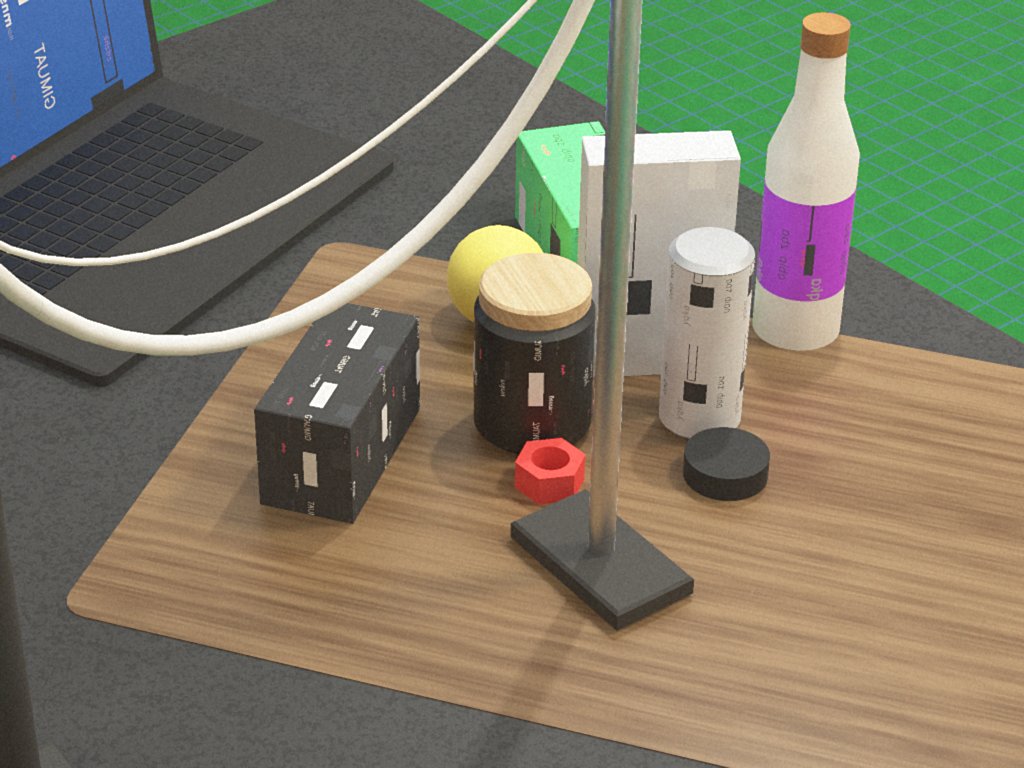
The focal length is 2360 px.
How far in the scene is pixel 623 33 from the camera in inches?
47.03

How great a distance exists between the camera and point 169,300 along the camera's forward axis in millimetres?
1618

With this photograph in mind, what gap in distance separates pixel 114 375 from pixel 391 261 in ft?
1.42

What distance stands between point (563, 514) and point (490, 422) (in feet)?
0.31

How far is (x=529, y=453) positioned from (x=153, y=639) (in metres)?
0.27

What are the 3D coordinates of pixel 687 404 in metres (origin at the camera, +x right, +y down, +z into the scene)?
(0.111, 0.013, 1.495)

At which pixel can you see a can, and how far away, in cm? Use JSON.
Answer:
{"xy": [705, 330], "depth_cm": 145.9}

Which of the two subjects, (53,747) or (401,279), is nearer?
(53,747)

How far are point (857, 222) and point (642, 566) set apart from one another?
6.364 feet

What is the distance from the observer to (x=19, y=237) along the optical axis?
5.510ft

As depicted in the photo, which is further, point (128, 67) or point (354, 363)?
point (128, 67)

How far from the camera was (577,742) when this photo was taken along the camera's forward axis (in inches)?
50.86

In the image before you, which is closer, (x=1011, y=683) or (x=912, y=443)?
(x=1011, y=683)

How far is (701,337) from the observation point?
146.2cm

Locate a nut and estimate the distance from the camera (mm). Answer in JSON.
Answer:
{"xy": [549, 470], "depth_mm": 1454}

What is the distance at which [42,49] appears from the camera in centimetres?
175.3

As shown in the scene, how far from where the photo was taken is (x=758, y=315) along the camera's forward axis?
160.5cm

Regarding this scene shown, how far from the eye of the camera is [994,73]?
361.6 cm

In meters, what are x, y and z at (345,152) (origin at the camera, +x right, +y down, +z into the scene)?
(-0.126, -0.175, 1.785)
